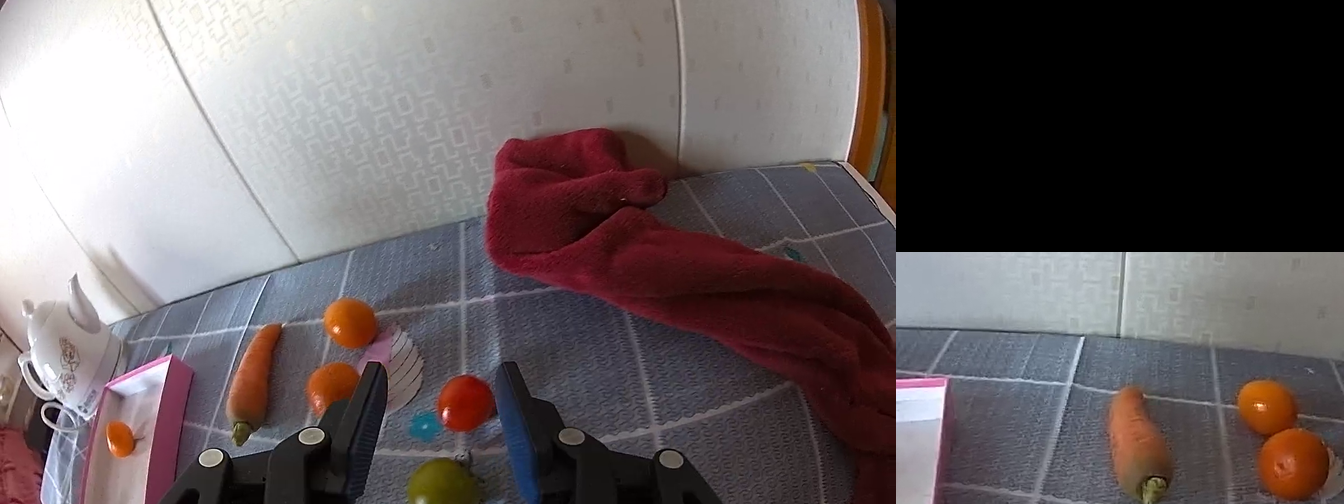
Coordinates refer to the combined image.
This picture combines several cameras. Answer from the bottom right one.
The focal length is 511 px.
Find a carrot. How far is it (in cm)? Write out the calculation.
Pixel: (1139, 443)
Edges: (1110, 460), (1163, 435)
Size in pixels = sqrt((1163 - 1110)**2 + (460 - 435)**2) = 59 px
Actual size ~ 3.0 cm
Distance = focal length * actual size / size in pixels = 511 * 3.0 / 59 = 26.0 cm
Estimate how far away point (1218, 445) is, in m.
0.31
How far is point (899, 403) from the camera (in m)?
0.30
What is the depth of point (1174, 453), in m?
0.30
